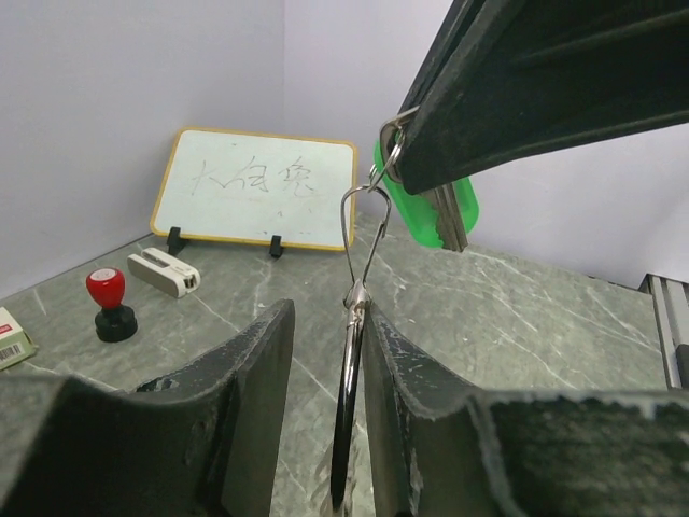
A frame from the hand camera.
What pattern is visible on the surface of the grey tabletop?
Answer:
The tabletop has a marble-like pattern of pale, irregular veins.
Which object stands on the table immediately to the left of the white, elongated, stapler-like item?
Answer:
A red-knobbed object with a black base
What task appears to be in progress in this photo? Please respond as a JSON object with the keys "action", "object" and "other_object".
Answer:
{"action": "attach or detach", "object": "key on a ring", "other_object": "metal hook"}
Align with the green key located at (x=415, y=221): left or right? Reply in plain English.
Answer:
Right!
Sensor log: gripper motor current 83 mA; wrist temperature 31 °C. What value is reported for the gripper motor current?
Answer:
83 mA
